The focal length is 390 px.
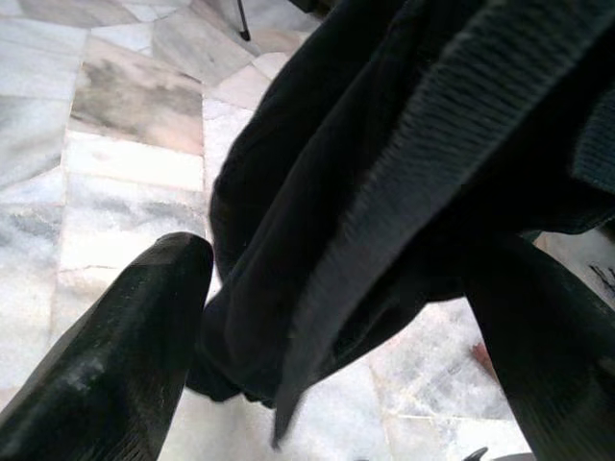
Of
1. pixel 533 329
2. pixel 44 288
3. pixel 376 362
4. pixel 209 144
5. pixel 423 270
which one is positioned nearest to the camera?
pixel 533 329

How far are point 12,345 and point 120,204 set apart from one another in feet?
1.055

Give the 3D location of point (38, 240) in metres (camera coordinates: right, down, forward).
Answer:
(-0.520, 0.019, 0.733)

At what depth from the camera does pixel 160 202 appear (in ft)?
2.802

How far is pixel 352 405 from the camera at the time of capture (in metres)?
0.751

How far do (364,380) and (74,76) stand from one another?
1008 millimetres

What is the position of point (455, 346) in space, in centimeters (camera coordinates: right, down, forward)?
(33.2, 26.8, 89.6)

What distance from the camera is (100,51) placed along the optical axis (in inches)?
41.13

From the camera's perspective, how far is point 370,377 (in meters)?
0.800

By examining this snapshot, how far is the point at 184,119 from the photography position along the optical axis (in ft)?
3.283

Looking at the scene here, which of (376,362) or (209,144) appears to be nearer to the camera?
(376,362)

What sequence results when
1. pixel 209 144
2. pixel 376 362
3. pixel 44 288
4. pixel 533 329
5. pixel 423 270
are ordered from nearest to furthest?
1. pixel 533 329
2. pixel 423 270
3. pixel 44 288
4. pixel 376 362
5. pixel 209 144

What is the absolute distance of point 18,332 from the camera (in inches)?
25.42

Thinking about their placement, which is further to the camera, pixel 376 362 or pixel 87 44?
pixel 87 44

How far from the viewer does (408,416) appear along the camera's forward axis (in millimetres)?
772

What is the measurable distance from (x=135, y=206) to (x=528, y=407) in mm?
872

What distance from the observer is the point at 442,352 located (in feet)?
2.868

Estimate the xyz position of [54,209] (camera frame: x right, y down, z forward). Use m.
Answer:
(-0.518, -0.042, 0.774)

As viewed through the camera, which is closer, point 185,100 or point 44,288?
point 44,288

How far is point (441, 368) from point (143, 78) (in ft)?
3.429

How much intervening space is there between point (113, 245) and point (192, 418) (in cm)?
36.7

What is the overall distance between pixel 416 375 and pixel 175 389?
0.844 meters

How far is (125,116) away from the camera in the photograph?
949 millimetres
